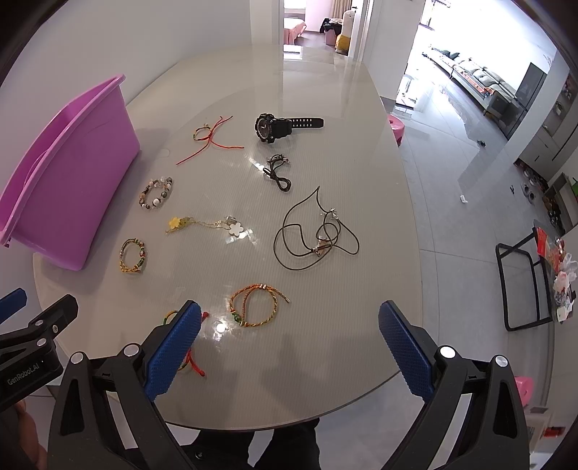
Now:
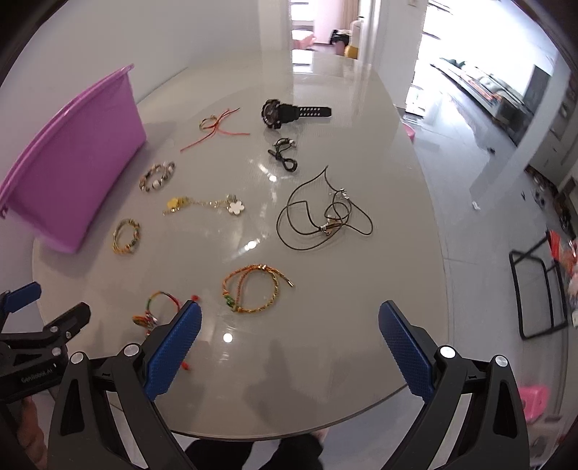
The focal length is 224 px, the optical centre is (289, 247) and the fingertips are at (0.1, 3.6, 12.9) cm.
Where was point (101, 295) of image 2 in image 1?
[113, 313]
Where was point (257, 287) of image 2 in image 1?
[259, 305]
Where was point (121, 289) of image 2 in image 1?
[133, 307]
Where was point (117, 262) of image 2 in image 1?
[126, 281]
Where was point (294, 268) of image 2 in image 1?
[290, 286]
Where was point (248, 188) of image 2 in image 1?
[246, 207]
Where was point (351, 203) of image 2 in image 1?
[340, 223]
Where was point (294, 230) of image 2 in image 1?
[289, 252]
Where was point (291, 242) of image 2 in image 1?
[287, 263]
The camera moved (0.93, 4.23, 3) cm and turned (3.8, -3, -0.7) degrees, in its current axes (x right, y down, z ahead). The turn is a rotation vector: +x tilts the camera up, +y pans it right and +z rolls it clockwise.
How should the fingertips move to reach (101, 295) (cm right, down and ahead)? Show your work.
Match in image 1: (113, 313)
Lens distortion: too large to triangulate
Depth by eye: about 20.8 cm
Right of the camera: about -24.6 cm
Down from the camera: about 6.4 cm
From the fingertips = (right, down, depth) - fingertips = (-24.6, 6.4, 20.8) - (0.1, 3.6, 12.9) = (-24.7, 2.8, 7.9) cm
Would the fingertips close on that exact spot? no
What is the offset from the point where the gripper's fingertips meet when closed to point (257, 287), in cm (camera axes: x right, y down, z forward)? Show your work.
Match in image 1: (259, 305)
Lens distortion: small
With the camera's turn undone = (259, 305) rotated by (-3.8, 3, 0.7) degrees = (270, 320)
Parallax in y = 320 - 287 = 33 px
Pixels from centre = 320 - 247 = 73 px
Depth = (focal length * move down - pixels from centre * move ahead) / parallax = (224 * 4.23 - 73 * 3) / 33 = (947.52 - 219) / 33 = 728.52 / 33 = 22.1 cm
Right of the camera: about -3.3 cm
Down from the camera: about 4.1 cm
From the fingertips = (right, down, depth) - fingertips = (-3.3, 4.1, 22.1) - (0.1, 3.6, 12.9) = (-3.4, 0.5, 9.2) cm
Would the fingertips close on that exact spot? no
